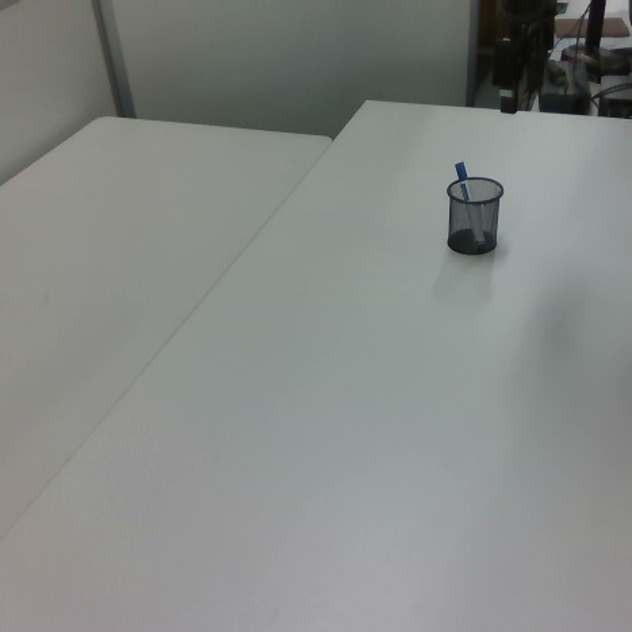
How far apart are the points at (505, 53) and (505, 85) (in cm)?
4.0
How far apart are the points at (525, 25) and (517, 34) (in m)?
0.01
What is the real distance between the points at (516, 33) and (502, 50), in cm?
3.4
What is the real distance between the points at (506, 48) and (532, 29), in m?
0.06
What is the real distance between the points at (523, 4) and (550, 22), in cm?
10.4
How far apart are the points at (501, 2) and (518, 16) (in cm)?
3.2
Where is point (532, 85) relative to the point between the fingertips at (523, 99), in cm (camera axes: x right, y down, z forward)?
2.0, -2.6, 2.7
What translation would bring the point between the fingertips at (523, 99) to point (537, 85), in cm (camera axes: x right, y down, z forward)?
2.7, -2.5, 2.3
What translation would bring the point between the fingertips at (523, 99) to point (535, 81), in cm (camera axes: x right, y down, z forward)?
2.2, -3.1, 2.2
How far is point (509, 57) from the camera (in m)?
1.03
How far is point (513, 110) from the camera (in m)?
1.09
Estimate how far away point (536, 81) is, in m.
1.15
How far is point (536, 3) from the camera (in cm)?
101.5
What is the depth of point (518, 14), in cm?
102.7
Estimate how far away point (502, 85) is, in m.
1.05
